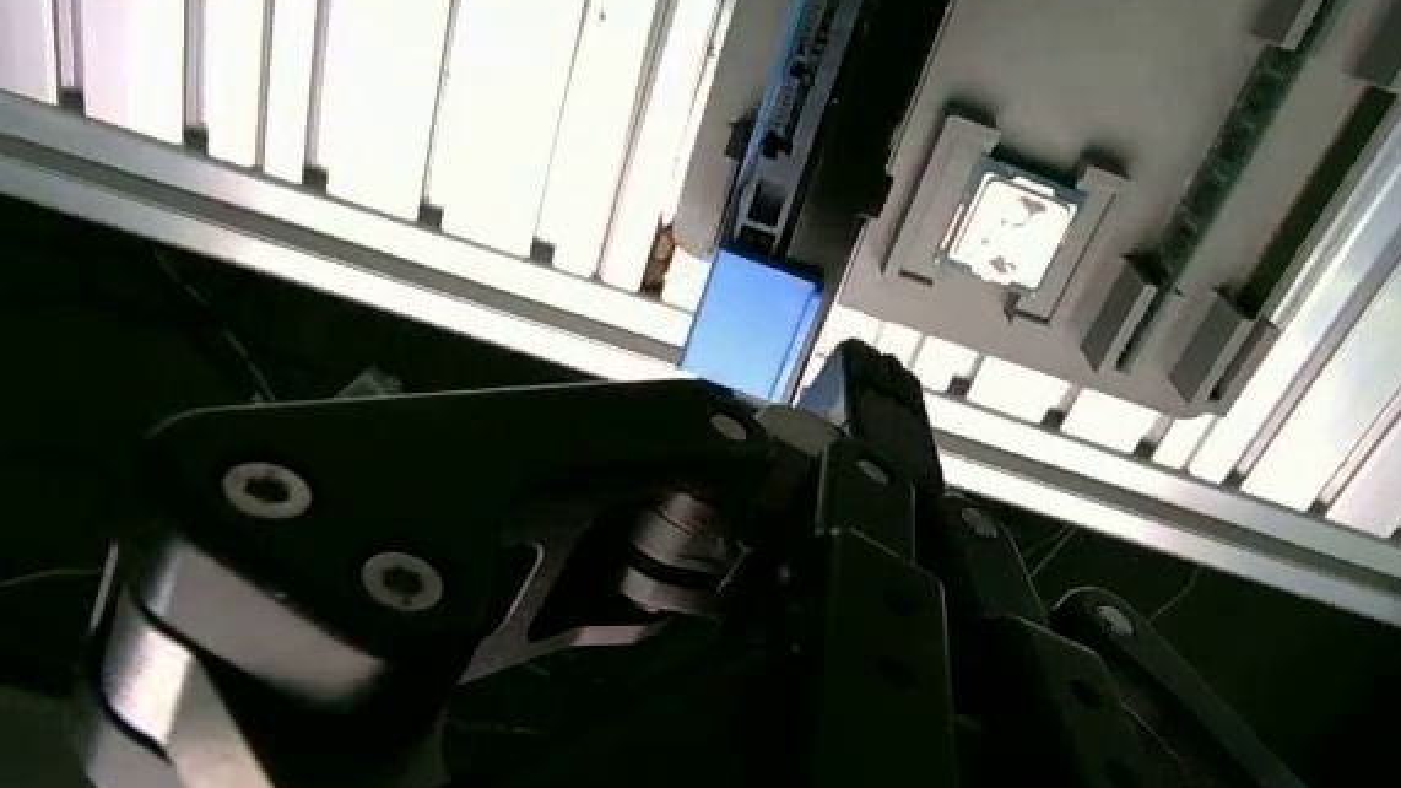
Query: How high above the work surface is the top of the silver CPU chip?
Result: 0.8 inches
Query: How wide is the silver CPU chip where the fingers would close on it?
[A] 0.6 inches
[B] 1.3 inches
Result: B
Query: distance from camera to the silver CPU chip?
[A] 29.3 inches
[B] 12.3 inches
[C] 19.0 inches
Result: B
